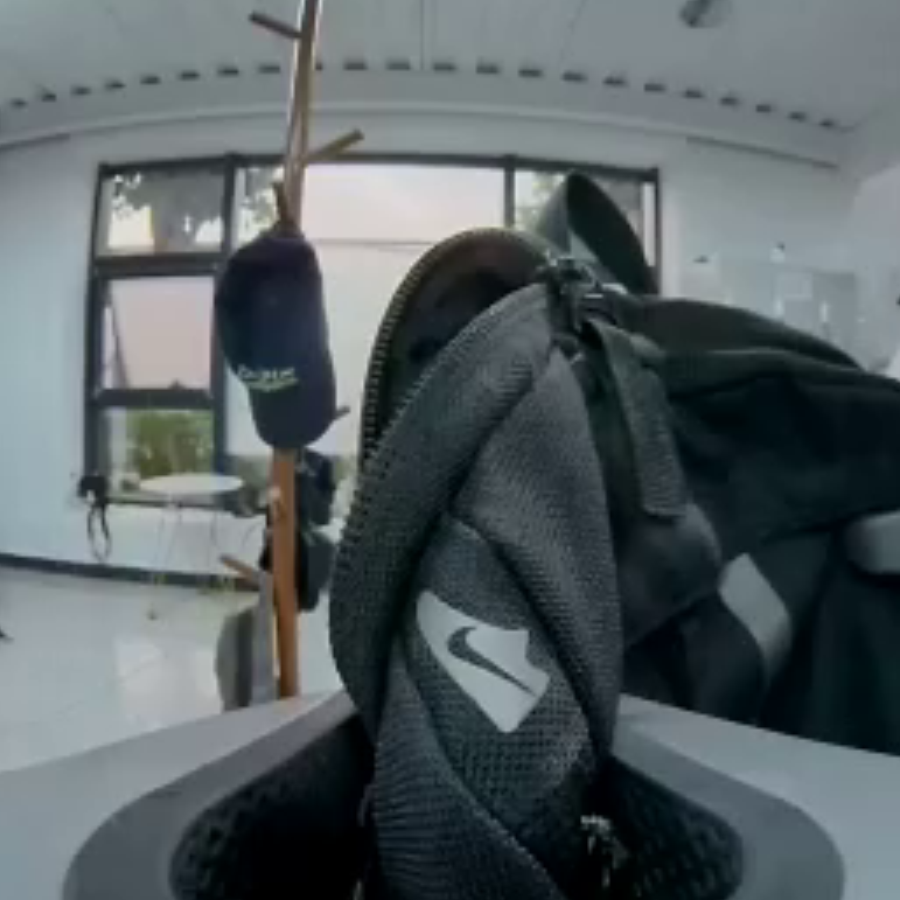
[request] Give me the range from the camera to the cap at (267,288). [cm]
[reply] The distance from the camera to the cap at (267,288) is 61.9 centimeters.
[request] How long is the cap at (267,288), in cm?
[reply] End to end, the cap at (267,288) spans about 27.3 centimeters.
